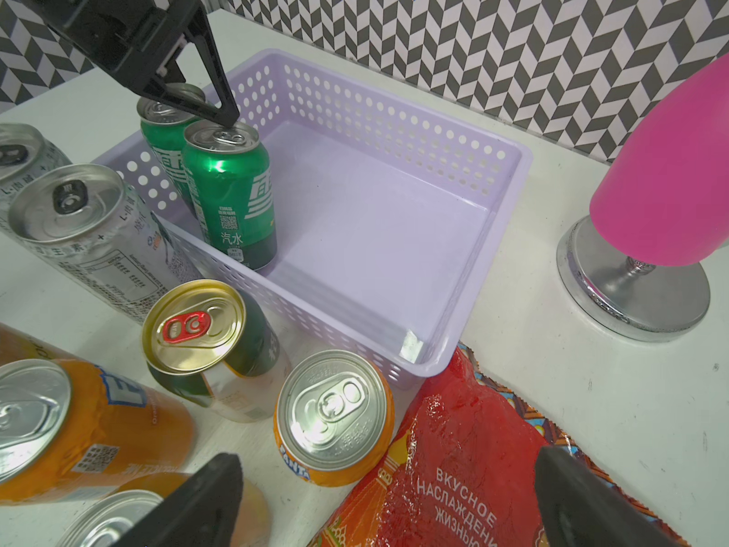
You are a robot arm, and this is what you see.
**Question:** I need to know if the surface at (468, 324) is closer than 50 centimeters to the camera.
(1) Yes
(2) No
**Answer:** 1

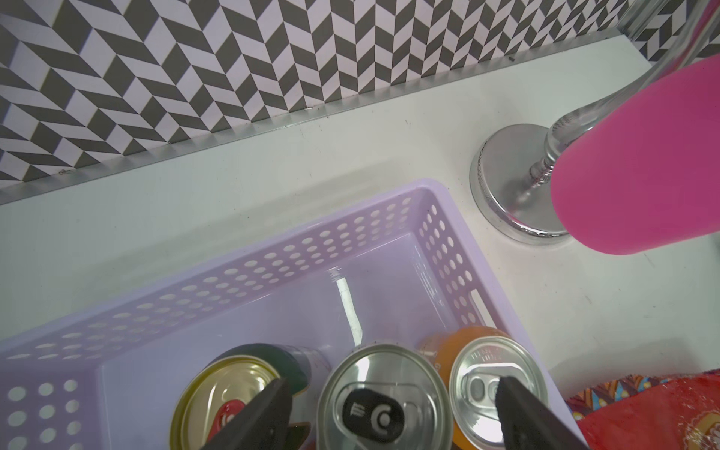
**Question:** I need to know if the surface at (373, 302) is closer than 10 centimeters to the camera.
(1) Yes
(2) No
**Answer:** 2

